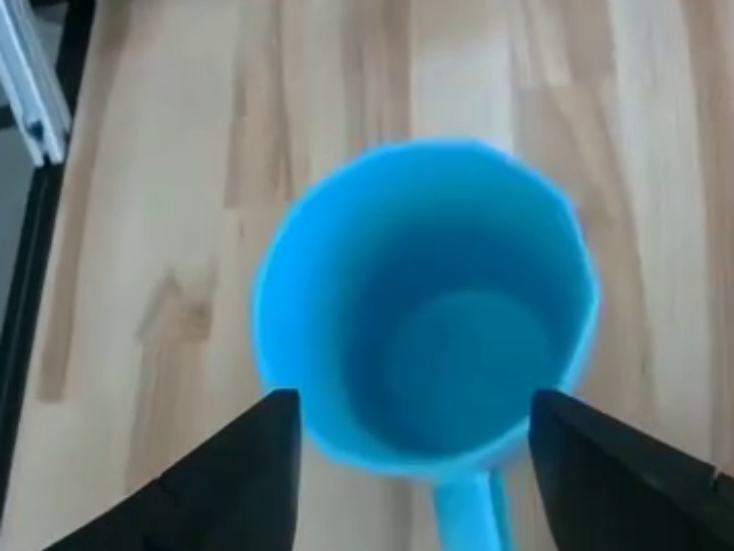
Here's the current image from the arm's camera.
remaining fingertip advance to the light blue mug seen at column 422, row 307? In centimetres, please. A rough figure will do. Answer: It's 13cm.
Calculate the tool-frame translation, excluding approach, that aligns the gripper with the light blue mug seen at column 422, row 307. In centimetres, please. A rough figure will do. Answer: Go 1cm to the right and 3cm down.
